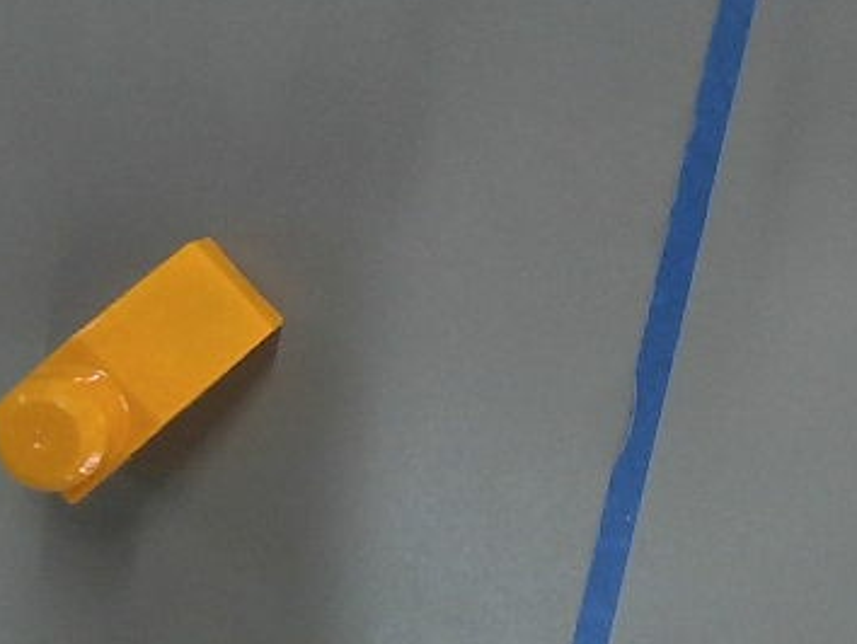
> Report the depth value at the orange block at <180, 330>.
approx. 28.1cm
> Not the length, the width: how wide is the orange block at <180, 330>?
approx. 3.1cm
